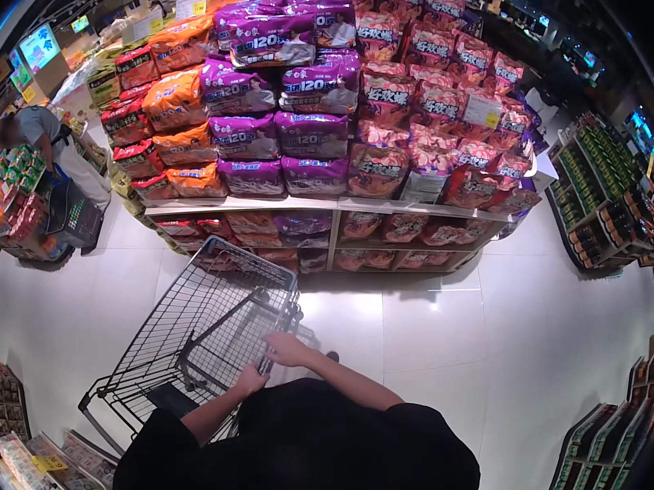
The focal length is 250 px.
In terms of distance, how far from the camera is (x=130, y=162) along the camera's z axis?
65.0 cm

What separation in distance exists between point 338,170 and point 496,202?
0.603 metres

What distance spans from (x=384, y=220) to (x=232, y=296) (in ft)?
2.479

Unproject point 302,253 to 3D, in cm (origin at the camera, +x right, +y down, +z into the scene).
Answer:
(-12.3, 4.4, 128.2)

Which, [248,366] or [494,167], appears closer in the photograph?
[248,366]

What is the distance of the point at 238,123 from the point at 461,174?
28.04 inches

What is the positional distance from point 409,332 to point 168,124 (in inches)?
63.57

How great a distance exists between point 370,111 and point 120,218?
2.199 meters

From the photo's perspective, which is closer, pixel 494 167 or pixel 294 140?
pixel 294 140

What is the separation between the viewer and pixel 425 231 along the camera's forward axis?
1.076 meters

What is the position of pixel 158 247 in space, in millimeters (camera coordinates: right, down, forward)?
(-1324, 10, 1676)

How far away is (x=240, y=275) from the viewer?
3.506ft

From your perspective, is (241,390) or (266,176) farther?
(266,176)

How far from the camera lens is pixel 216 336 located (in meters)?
0.981

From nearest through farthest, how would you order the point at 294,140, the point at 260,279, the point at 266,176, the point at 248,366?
1. the point at 248,366
2. the point at 294,140
3. the point at 266,176
4. the point at 260,279

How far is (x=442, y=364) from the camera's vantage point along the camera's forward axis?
1368 mm

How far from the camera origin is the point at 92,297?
3.636 feet

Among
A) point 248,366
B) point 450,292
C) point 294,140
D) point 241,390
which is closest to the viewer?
point 241,390

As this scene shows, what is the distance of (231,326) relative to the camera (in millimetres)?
1003

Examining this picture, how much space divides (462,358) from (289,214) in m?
1.431

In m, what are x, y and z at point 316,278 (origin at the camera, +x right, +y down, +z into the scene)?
(-0.069, 0.221, 1.656)

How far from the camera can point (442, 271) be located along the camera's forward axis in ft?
5.132

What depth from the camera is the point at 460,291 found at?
5.175 feet
